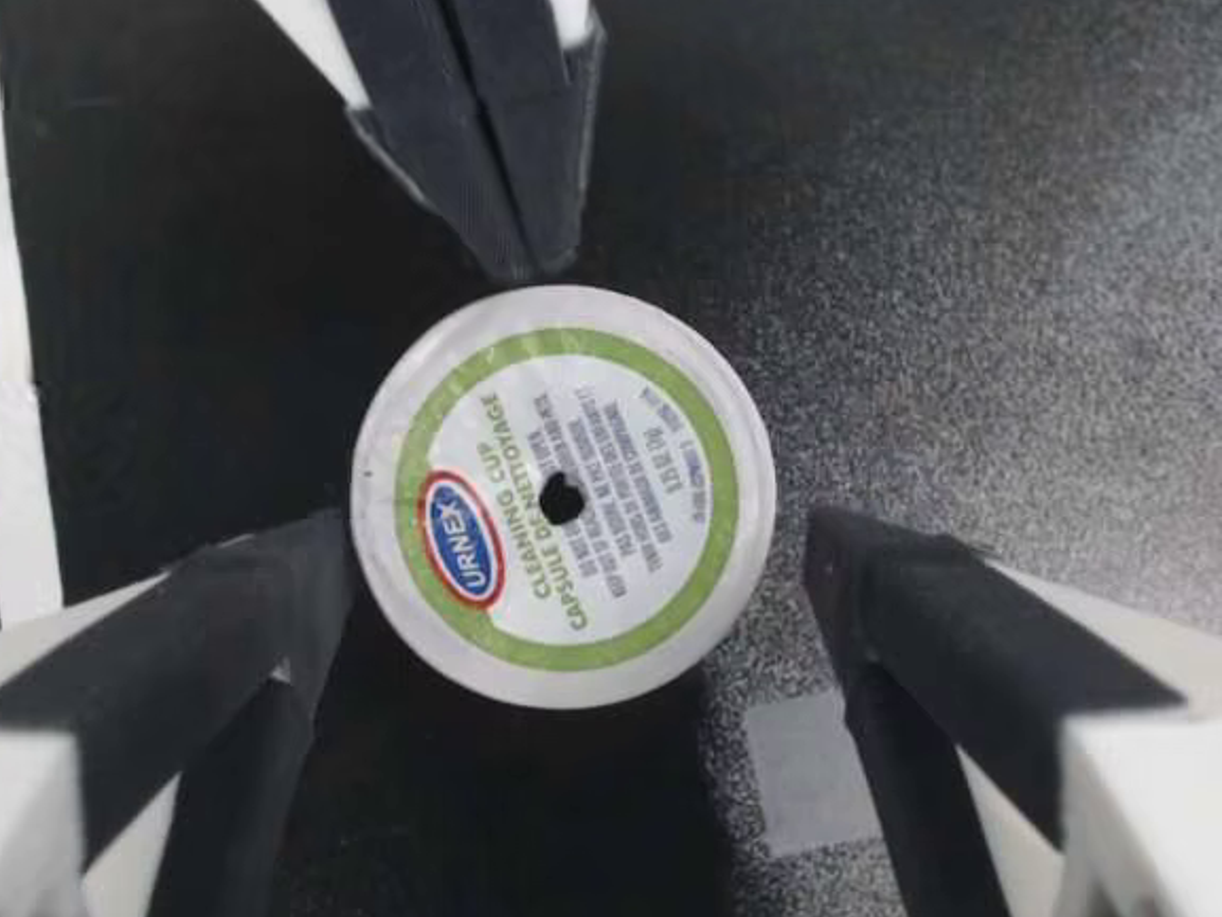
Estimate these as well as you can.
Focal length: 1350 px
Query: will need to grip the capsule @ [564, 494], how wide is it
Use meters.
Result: 0.049 m.
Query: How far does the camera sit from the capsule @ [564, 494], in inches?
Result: 6.2 in.
